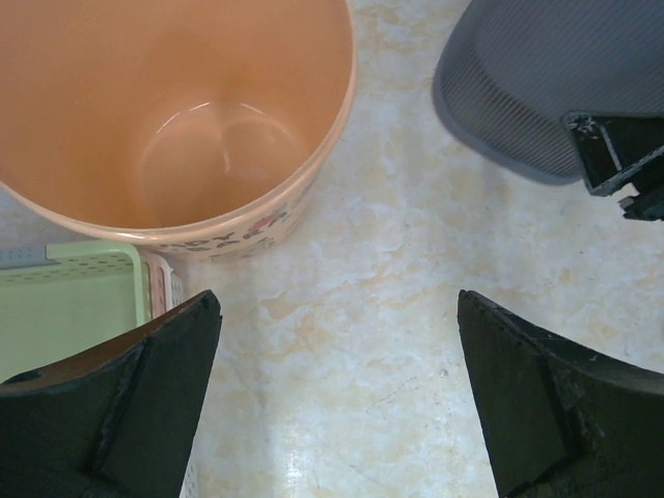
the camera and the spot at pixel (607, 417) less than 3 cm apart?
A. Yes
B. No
B
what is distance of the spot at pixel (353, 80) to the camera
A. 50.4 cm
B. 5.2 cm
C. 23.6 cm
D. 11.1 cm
C
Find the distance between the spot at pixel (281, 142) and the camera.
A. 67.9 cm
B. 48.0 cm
B
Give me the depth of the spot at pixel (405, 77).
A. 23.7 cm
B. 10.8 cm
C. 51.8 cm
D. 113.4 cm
C
